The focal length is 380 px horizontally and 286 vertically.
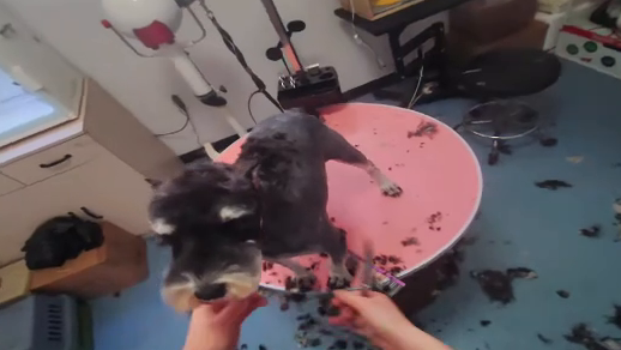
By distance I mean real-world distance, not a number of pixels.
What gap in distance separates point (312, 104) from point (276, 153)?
22.84 inches

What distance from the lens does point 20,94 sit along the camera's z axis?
5.678 ft

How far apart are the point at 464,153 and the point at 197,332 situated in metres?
0.74

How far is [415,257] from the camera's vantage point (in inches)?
29.63

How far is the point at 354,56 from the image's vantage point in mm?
1917

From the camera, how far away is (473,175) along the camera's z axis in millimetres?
848

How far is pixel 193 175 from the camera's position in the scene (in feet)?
1.23

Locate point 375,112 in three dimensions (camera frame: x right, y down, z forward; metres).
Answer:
(0.176, -0.230, 1.051)

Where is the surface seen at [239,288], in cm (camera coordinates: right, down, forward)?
(-6.5, 13.6, 34.3)

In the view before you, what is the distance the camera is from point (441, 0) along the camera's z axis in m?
1.56

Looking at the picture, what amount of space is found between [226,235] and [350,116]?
79.9cm

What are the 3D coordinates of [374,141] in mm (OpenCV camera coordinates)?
(164, -118, 994)

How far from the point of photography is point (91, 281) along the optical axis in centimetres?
177.2

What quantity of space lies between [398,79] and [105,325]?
2.17 meters

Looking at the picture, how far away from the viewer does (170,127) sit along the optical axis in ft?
6.60

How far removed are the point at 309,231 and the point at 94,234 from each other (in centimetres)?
157.2

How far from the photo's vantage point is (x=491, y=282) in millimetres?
1422

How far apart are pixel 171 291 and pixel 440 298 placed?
1282mm
